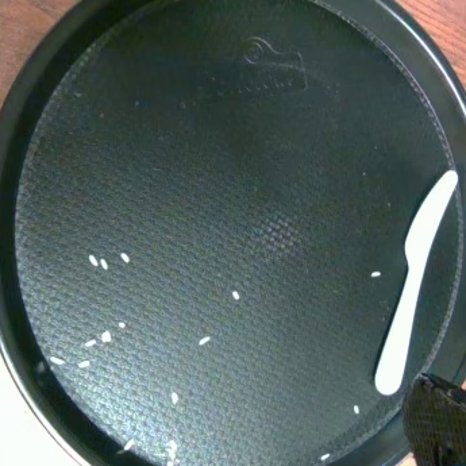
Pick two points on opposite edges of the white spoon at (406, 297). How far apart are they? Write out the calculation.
Real size ≈ 16.6 cm
Opposite edges: (380, 392), (440, 179)
Size in pixels = √((440 - 380)² + (392 - 179)²) = 221 px
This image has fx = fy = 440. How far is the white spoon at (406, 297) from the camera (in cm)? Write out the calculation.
Depth = focal length · real size / size in pixels = 440 · 16.6 / 221 = 33.0 cm
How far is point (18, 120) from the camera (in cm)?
22.4
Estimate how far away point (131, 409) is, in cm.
25.8
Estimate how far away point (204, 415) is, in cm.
27.3
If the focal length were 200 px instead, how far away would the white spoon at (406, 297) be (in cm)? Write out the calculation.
Depth = focal length · real size / size in pixels = 200 · 16.6 / 221 = 15.0 cm
